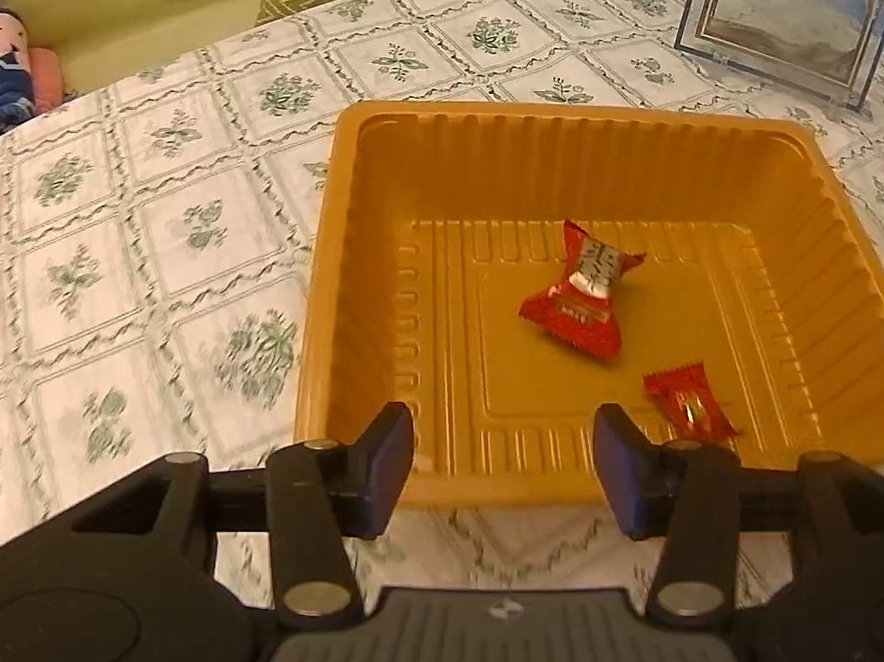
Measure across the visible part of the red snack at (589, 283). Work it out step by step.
Actual span ≈ 5.2 cm
Opposite edges: (564, 340), (607, 245)
Span in the image = √((607 − 564)² + (340 − 245)²) = 104 px
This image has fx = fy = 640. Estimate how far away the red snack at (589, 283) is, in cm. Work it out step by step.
Depth = focal length × actual span ÷ span in the image = 640 × 5.2 ÷ 104 = 32.0 cm
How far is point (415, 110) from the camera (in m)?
0.323
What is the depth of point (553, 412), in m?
0.289
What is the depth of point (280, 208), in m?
0.354
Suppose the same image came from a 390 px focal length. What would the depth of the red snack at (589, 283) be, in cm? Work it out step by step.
Depth = focal length × actual span ÷ span in the image = 390 × 5.2 ÷ 104 = 19.5 cm
